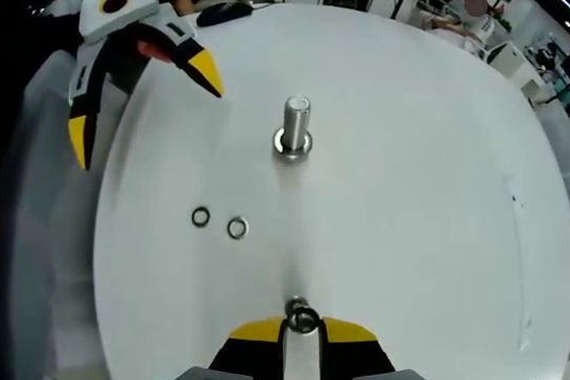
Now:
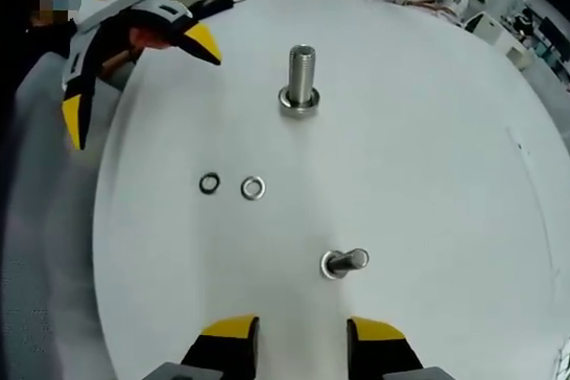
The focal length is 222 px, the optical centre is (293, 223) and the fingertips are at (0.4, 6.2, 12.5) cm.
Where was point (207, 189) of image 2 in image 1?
[198, 222]
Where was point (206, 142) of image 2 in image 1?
[203, 174]
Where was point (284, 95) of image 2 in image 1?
[278, 138]
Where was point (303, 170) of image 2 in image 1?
[285, 217]
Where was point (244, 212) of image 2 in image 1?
[228, 249]
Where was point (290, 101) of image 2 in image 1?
[283, 146]
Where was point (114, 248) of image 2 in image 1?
[114, 262]
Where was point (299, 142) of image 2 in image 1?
[287, 187]
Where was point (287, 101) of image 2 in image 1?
[280, 146]
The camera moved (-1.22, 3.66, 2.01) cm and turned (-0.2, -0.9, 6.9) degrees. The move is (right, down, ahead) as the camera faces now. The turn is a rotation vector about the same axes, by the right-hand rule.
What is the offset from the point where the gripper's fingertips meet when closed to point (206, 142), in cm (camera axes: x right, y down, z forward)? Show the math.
Same point in image 1: (203, 174)
Lens distortion: too large to triangulate
Depth ≈ 17.9 cm
Right of the camera ≈ -7.8 cm
Down from the camera ≈ -7.2 cm
From the fingertips = (right, down, depth) − fingertips = (-7.8, -7.2, 17.9) − (0.4, 6.2, 12.5) = (-8.2, -13.4, 5.4) cm
Between the fingers? no
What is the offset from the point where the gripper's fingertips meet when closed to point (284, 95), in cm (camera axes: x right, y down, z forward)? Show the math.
Same point in image 1: (278, 138)
Lens distortion: too large to triangulate
Depth ≈ 17.5 cm
Right of the camera ≈ -0.8 cm
Down from the camera ≈ -11.4 cm
From the fingertips = (right, down, depth) − fingertips = (-0.8, -11.4, 17.5) − (0.4, 6.2, 12.5) = (-1.2, -17.6, 5.0) cm
Between the fingers? no
